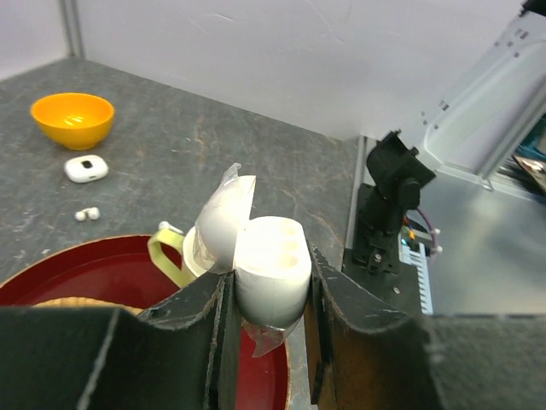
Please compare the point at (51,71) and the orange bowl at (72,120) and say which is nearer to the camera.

the orange bowl at (72,120)

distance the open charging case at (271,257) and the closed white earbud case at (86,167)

472 millimeters

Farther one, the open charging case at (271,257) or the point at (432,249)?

the point at (432,249)

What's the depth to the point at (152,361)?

45 millimeters

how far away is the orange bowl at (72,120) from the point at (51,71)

265 millimeters

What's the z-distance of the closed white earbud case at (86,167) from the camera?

477 millimeters

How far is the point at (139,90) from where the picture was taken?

725 millimeters

